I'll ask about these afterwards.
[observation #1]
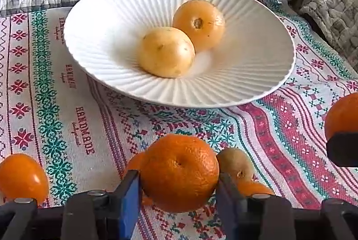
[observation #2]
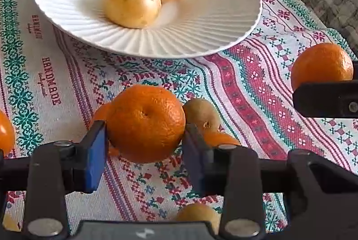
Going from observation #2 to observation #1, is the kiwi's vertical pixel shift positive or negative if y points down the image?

Positive

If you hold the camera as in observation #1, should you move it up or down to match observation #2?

Down

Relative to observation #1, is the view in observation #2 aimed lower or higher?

Lower

